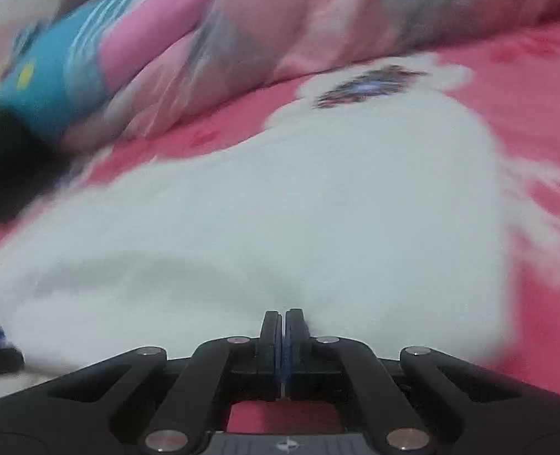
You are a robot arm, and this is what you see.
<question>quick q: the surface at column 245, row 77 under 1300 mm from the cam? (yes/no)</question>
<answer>Yes</answer>
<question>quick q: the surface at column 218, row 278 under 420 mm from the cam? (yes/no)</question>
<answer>Yes</answer>
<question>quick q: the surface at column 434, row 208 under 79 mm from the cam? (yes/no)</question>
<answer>No</answer>
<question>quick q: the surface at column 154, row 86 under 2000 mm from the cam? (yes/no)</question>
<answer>Yes</answer>
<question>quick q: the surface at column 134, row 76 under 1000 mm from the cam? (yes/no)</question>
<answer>Yes</answer>
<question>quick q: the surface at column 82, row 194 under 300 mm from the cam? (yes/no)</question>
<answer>No</answer>
